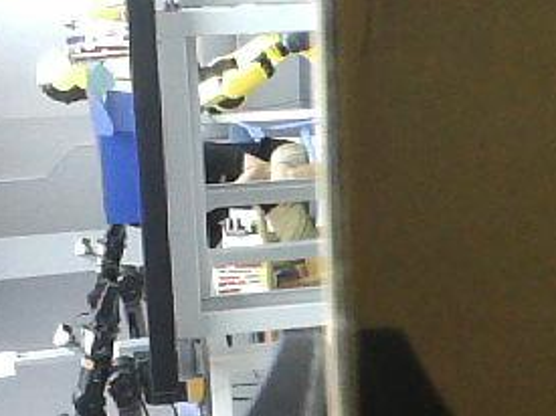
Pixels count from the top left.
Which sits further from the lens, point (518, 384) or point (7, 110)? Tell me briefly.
Point (7, 110) is farther.

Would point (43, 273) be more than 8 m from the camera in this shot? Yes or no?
No

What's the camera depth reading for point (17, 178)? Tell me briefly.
Looks like 5.34 m.

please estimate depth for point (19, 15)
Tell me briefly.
About 5.10 m from the camera.

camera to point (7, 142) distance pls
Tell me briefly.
Roughly 5.28 m from the viewpoint.

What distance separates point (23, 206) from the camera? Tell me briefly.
About 5.41 m.

